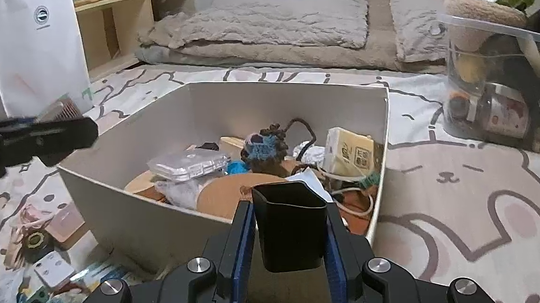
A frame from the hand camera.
Width-wise, the small black plastic cup comes in at 2.6 centimeters.
The scene depth at the small black plastic cup is 10.2 centimeters.
Looking through the camera, the white box at (152, 232) is about 20.0 centimeters away.
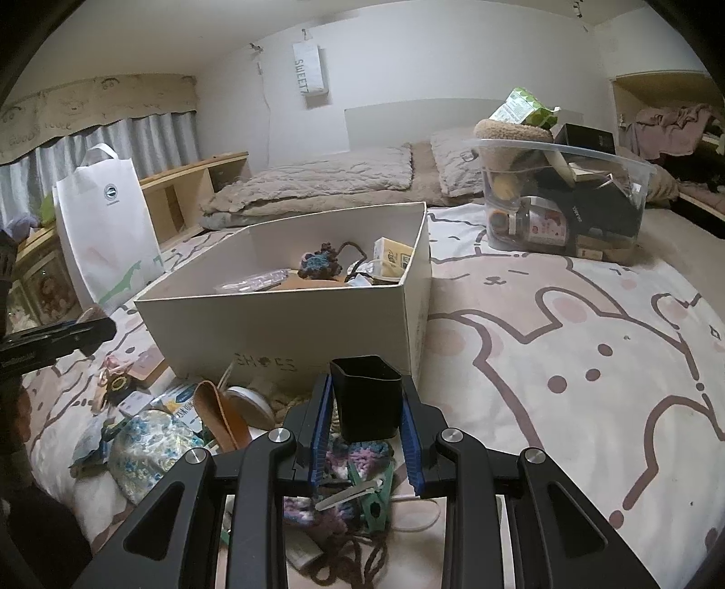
The scene depth at the white box at (283, 336) is 19.6 centimeters.
Looking through the camera, the small black plastic cup at (366, 385) is about 10.3 centimeters away.
